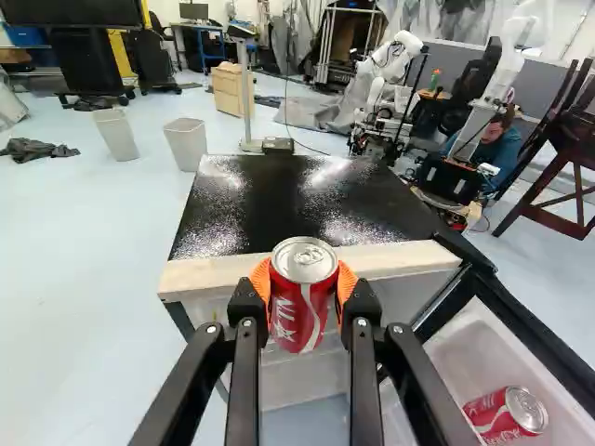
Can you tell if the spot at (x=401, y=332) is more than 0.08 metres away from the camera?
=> yep
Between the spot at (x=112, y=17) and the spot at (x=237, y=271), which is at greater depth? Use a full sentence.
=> Looking at the spot at (x=112, y=17) and the spot at (x=237, y=271), the one further back is the spot at (x=112, y=17).
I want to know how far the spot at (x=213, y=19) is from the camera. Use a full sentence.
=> Measured from the camera, the spot at (x=213, y=19) is 5.90 metres away.
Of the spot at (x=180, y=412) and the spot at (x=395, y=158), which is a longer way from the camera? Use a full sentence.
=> Between the spot at (x=180, y=412) and the spot at (x=395, y=158), the greater distance from the camera belongs to the spot at (x=395, y=158).
